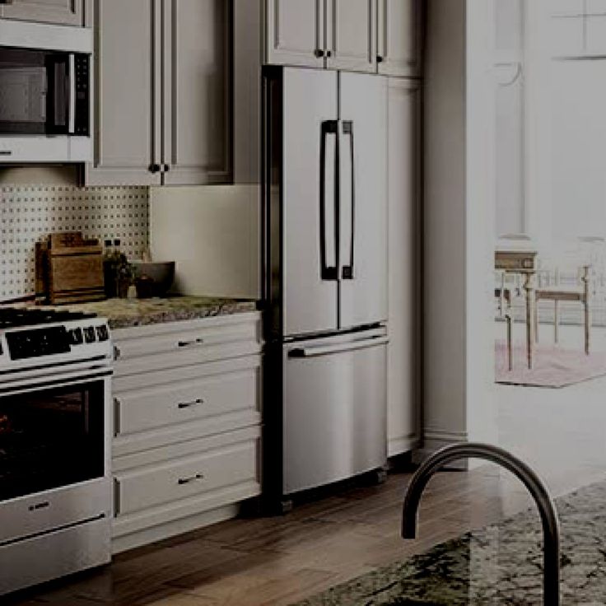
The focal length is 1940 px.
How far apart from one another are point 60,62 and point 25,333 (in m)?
0.98

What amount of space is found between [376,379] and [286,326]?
0.87 m

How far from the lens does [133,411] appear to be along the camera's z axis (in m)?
6.86

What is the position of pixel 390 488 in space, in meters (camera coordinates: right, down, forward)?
(0.38, 0.80, 8.41)

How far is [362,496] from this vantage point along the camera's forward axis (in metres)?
8.22

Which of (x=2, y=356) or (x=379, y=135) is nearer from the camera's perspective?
(x=2, y=356)

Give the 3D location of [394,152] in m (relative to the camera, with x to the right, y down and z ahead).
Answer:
(0.41, -0.68, 8.74)

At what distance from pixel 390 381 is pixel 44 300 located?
2066mm

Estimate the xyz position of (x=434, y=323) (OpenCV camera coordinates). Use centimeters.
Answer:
(61, 10, 905)

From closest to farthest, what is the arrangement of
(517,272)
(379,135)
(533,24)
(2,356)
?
(2,356) < (379,135) < (517,272) < (533,24)

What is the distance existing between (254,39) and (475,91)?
5.57 feet

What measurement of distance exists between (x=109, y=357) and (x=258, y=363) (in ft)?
3.91

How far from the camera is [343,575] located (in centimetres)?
655

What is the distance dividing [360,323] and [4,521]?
256cm

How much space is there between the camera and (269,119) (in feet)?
25.0

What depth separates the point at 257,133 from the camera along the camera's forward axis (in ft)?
25.1

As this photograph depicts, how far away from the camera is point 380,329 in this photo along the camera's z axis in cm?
850

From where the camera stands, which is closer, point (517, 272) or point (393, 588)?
point (393, 588)

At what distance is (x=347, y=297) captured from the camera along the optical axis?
814 cm

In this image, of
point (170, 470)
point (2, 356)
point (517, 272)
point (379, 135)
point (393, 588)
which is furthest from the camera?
point (517, 272)

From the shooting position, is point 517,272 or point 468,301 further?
point 517,272

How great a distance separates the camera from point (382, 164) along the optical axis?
8429 millimetres

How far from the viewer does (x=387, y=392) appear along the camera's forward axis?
872 centimetres
